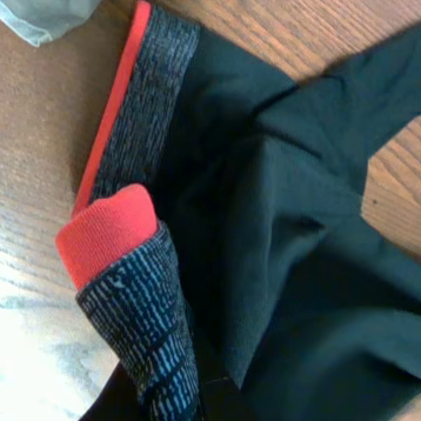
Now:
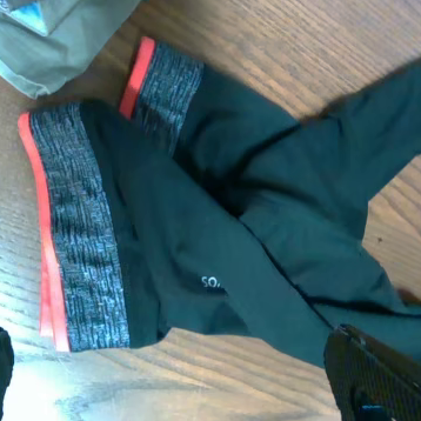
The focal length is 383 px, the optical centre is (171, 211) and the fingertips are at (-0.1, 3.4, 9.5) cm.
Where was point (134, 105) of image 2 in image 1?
[132, 67]
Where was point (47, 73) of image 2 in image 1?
[50, 19]
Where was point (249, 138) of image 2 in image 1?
[248, 99]
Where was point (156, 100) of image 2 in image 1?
[154, 64]
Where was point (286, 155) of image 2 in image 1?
[289, 112]
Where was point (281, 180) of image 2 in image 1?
[282, 137]
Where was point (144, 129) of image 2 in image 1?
[142, 93]
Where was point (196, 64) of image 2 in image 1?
[193, 26]
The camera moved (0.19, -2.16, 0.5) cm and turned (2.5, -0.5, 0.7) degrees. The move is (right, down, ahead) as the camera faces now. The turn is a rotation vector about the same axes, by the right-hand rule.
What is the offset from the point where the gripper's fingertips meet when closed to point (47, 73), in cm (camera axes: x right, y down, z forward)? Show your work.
Same point in image 1: (50, 19)
Lens distortion: small
Without the rotation = (50, 19) rotated by (-2.5, 0.5, -0.7) degrees = (54, 41)
Shift in y = 41 - 73 = -32 px
Pixels from centre = 41 - 211 = -170 px
Depth = (focal length * move down - pixels from centre * move ahead) / shift = (383 * (-2.16) - (-170) * 0.5) / (-32) = (-827.28 - (-85)) / (-32) = -742.28 / (-32) = 23.2 cm
Right of the camera = (x - centre x) * depth / focal length = (47 - 171) * 23.2 / 383 = -7.5 cm
Down from the camera = (y - centre y) * depth / focal length = (73 - 211) * 23.2 / 383 = -8.4 cm
Offset = (right, down, depth) - fingertips = (-7.5, -8.4, 23.2) - (-0.1, 3.4, 9.5) = (-7.4, -11.8, 13.7) cm
If I closed now, would that point be between the fingertips? no
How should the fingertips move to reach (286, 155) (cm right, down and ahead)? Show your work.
Same point in image 1: (289, 112)
Lens distortion: small
Without the rotation = (289, 112) rotated by (-2.5, 0.5, -0.7) degrees = (290, 128)
Shift in y = 128 - 155 = -27 px
Pixels from centre = 128 - 211 = -83 px
Depth = (focal length * move down - pixels from centre * move ahead) / shift = (383 * (-2.16) - (-83) * 0.5) / (-27) = (-827.28 - (-41.5)) / (-27) = -785.78 / (-27) = 29.1 cm
Right of the camera = (x - centre x) * depth / focal length = (286 - 171) * 29.1 / 383 = 8.7 cm
Down from the camera = (y - centre y) * depth / focal length = (155 - 211) * 29.1 / 383 = -4.3 cm
Offset = (right, down, depth) - fingertips = (8.7, -4.3, 29.1) - (-0.1, 3.4, 9.5) = (8.8, -7.7, 19.6) cm
If I closed now, would that point be between the fingertips? no
